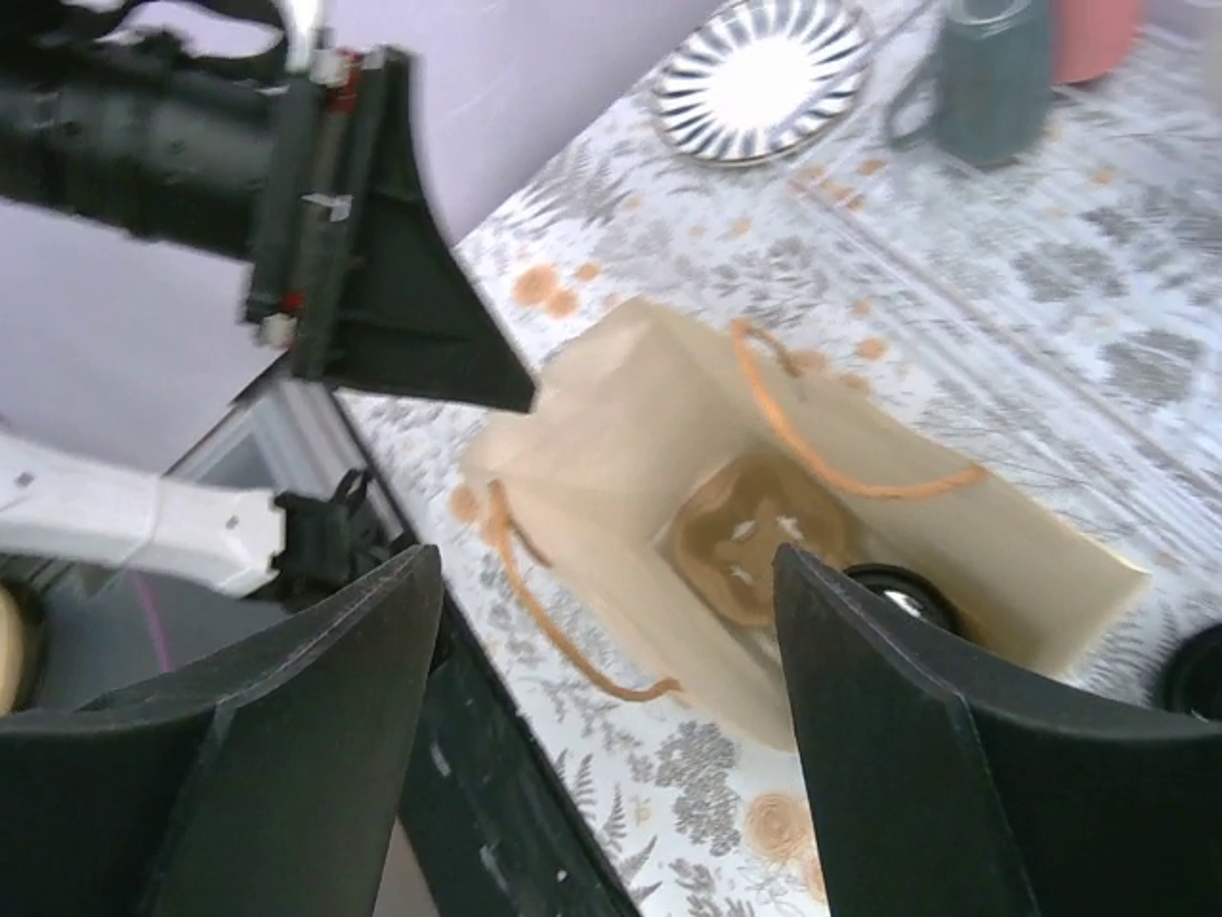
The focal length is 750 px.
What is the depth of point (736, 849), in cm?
48.7
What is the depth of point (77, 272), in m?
0.647
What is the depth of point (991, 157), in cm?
57.0
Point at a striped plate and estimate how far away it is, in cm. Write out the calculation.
Position in the image: (762, 73)
Edges: (653, 83), (863, 83)
Size in the image = 863 - 653 = 210 px
True size ≈ 20.6 cm
Distance from the camera = focal length · true size / size in the image = 750 · 20.6 / 210 = 73.6 cm
